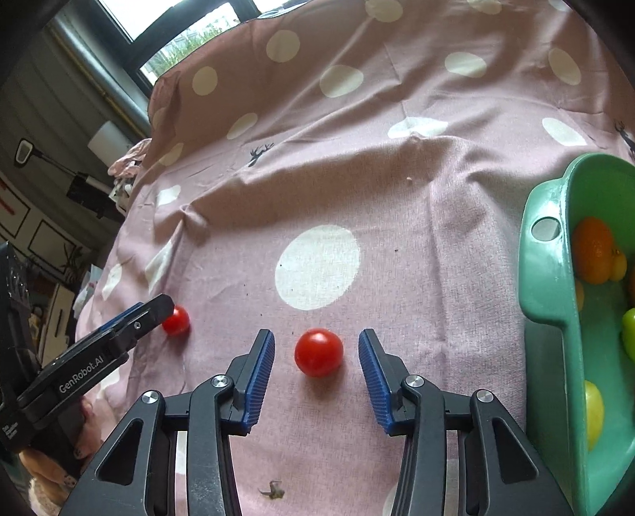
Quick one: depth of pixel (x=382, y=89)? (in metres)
about 0.243 m

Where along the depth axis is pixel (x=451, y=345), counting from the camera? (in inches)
about 4.0 in

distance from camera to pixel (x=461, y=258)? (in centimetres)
about 11.8 cm

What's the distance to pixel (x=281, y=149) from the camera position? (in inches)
about 9.3 in

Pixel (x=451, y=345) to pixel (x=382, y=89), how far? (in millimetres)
about 308 mm

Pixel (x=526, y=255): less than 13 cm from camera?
yes

